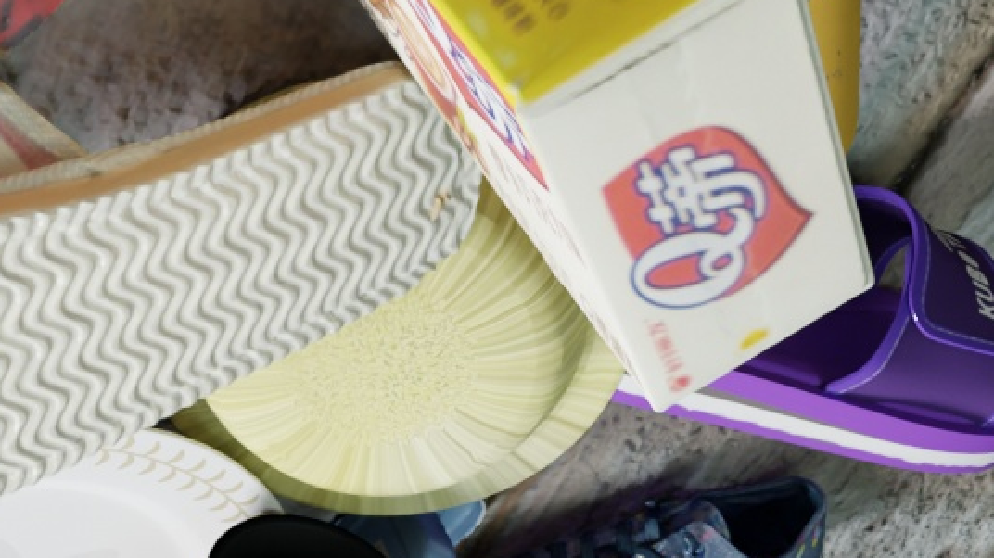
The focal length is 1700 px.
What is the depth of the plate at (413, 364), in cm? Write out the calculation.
Edges: (281, 497), (563, 286)
Actual size ≈ 12.4 cm
Size in pixels = √((563 - 281)² + (497 - 286)²) = 352 px
Distance = focal length · actual size / size in pixels = 1700 · 12.4 / 352 = 59.9 cm
